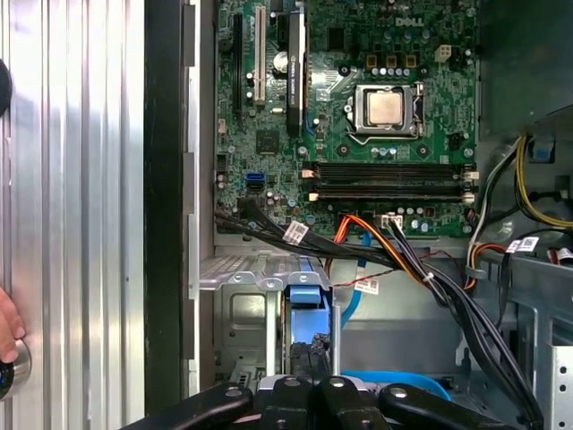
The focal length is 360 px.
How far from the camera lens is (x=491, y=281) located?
295 millimetres

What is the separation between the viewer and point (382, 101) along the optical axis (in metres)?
0.33

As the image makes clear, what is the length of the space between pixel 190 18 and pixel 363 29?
208 mm

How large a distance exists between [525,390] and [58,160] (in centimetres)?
43.6

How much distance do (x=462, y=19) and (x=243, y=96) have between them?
21.7 cm

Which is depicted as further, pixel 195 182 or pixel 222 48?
pixel 222 48

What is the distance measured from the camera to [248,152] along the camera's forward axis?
1.087 ft

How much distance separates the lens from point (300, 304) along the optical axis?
20.0 cm

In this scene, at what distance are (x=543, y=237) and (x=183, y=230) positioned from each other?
0.32 metres

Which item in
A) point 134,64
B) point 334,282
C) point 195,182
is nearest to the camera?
point 195,182

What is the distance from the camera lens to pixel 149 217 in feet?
0.58

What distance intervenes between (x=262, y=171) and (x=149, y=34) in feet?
0.56

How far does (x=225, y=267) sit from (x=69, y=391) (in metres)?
0.25

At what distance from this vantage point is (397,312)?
0.35m

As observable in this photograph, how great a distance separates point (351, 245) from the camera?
0.28m

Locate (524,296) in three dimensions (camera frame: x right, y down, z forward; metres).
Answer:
(0.178, 0.057, 0.262)

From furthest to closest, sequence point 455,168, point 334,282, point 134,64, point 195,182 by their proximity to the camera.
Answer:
point 134,64 → point 455,168 → point 334,282 → point 195,182

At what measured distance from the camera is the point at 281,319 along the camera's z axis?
0.655ft

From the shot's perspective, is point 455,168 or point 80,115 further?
point 80,115

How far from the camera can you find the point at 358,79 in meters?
0.33

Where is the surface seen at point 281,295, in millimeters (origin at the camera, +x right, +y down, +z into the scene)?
(-2, 42, 201)

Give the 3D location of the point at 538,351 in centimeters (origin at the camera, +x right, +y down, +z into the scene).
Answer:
(17.8, 9.2, 24.6)

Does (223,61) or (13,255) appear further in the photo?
(13,255)
